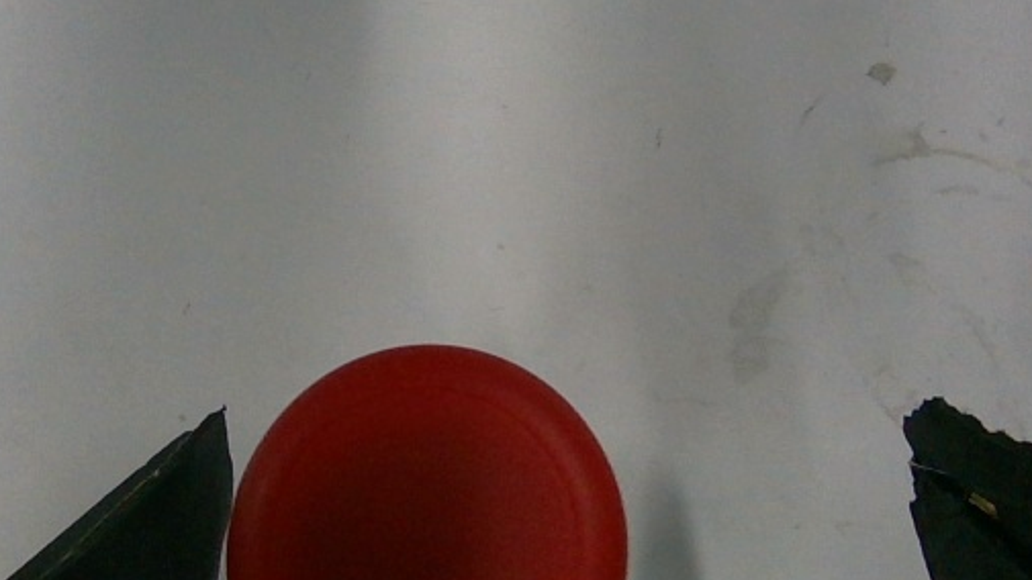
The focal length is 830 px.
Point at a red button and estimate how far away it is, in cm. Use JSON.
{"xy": [428, 538], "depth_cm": 7.5}
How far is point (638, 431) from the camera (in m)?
0.14
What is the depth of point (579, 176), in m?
0.16
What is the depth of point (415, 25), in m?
0.17
